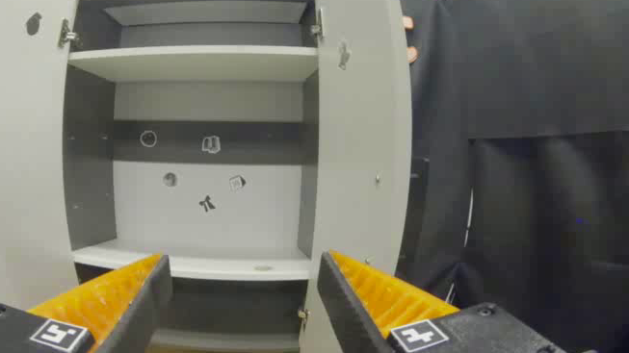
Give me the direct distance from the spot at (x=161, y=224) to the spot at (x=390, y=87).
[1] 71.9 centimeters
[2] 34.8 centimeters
[1]

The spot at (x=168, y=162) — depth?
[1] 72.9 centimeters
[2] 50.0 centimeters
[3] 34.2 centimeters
[1]

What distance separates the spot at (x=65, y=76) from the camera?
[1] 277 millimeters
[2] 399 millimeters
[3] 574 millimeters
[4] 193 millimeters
[2]

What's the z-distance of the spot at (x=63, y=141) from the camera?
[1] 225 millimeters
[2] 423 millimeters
[2]

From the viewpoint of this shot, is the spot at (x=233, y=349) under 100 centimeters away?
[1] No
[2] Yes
[2]

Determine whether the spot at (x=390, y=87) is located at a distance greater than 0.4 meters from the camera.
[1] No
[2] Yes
[1]

